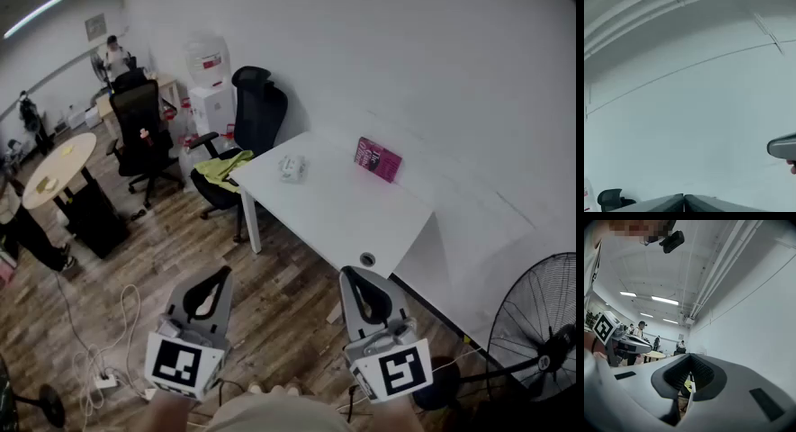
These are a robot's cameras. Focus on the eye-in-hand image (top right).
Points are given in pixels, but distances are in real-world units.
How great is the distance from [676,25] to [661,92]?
0.97m

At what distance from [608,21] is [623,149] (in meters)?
1.45

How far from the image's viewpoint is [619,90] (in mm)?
1462

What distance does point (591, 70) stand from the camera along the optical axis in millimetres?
1811

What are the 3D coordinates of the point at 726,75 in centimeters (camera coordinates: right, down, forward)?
(34.2, -28.5, 118.6)

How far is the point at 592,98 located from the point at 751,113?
2.01 m

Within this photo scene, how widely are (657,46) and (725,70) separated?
0.89 m

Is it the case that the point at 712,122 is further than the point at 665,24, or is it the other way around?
the point at 665,24

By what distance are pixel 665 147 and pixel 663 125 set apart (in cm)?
22.0

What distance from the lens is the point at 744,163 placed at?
3.015 feet

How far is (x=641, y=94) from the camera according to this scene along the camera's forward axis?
135.7 centimetres

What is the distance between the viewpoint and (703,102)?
115.6 centimetres

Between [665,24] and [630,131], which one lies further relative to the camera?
[665,24]

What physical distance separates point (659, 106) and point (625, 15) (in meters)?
1.06

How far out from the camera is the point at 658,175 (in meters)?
1.04

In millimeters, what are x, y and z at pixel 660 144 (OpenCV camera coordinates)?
(-274, 357, 1133)

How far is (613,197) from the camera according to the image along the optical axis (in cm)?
88.2

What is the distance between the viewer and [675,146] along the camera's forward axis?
1.10 meters

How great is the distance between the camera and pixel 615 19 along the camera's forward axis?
3.873 ft

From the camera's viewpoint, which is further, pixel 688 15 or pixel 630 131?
pixel 688 15

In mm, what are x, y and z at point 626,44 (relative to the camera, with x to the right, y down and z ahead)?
(-903, -932, 1720)
